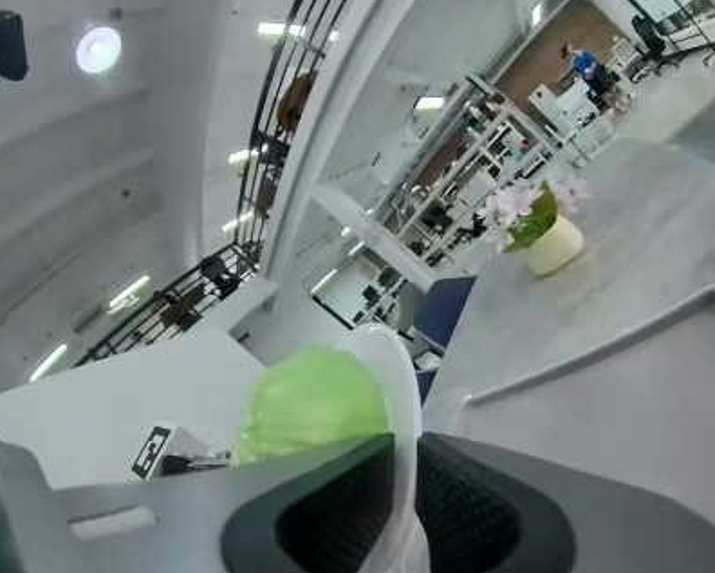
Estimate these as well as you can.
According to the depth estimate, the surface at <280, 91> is 3.24 m from the camera.
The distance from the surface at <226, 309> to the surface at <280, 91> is 3.48 m.
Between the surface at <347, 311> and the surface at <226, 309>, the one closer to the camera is the surface at <226, 309>.
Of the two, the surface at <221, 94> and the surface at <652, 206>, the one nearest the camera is the surface at <652, 206>.
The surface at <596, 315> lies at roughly 0.29 m from the camera.
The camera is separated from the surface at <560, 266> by 0.45 m.
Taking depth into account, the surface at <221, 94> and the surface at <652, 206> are 5.26 m apart.
